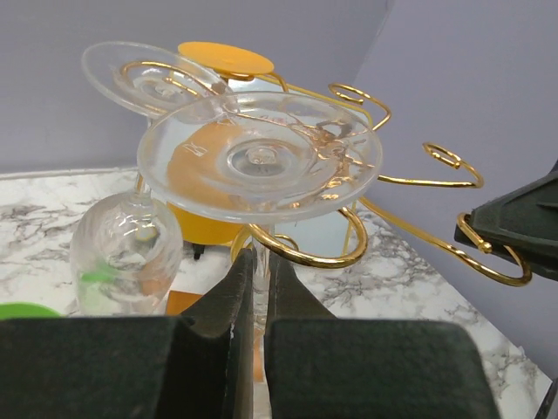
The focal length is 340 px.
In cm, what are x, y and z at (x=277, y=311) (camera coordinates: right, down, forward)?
(-0.1, 2.3, 8.2)

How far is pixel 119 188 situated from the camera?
0.589 meters

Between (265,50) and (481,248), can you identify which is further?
(265,50)

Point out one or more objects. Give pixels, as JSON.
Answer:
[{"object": "clear wine glass", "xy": [261, 157]}]

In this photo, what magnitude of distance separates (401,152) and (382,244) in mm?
235

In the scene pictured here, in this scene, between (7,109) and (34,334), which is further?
(7,109)

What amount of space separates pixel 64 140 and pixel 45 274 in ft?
0.776

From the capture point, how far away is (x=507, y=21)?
2.032 ft

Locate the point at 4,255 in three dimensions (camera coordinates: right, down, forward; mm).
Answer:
(-349, 52, 425)

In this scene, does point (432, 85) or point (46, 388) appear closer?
point (46, 388)

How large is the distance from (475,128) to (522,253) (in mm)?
606

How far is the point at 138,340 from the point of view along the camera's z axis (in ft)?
0.107

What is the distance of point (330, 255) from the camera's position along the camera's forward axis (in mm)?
598

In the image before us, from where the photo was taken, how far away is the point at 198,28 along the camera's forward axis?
55.0 centimetres

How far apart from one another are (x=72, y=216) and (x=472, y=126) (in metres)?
0.751

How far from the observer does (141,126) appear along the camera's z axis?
2.006ft

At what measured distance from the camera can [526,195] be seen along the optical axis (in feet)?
0.567

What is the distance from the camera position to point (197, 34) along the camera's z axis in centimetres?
55.6
